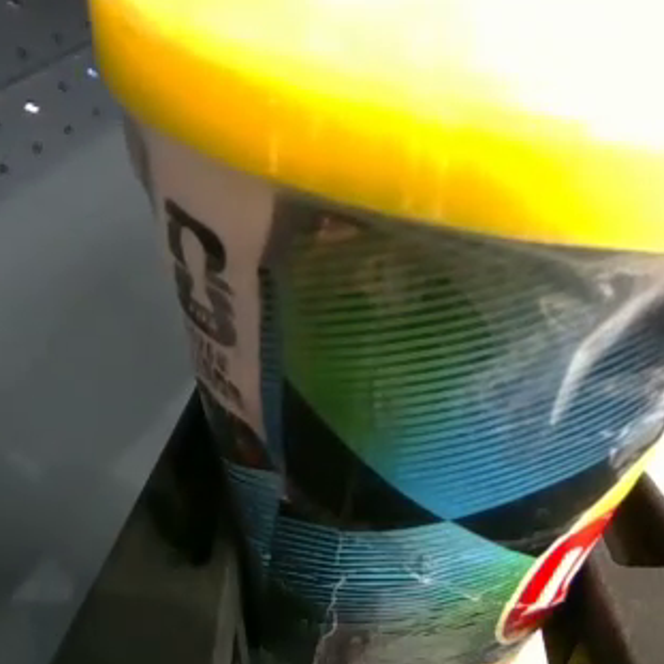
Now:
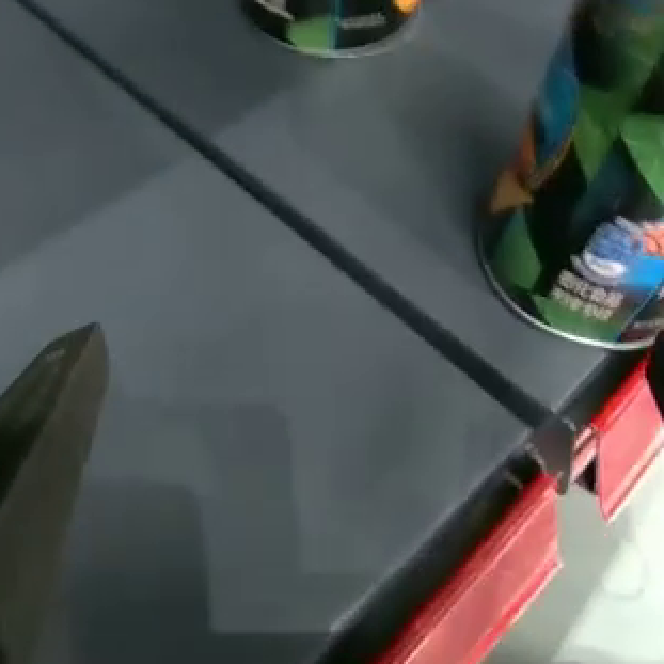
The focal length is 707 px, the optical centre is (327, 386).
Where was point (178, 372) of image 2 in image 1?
out of view
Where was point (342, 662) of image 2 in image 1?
out of view
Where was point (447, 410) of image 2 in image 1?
out of view
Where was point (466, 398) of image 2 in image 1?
out of view
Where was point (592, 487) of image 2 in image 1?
out of view
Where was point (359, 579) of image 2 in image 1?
out of view
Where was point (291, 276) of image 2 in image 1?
out of view
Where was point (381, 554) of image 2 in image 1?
out of view
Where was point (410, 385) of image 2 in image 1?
out of view
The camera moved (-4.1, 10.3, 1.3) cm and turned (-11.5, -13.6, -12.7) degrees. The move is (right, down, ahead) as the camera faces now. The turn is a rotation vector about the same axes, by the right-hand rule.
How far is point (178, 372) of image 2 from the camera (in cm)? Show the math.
Match in image 1: out of view, so can't triangulate
Depth by eye: about 18.4 cm
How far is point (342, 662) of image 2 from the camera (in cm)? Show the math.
Match in image 1: out of view, so can't triangulate
Depth by eye: about 15.4 cm
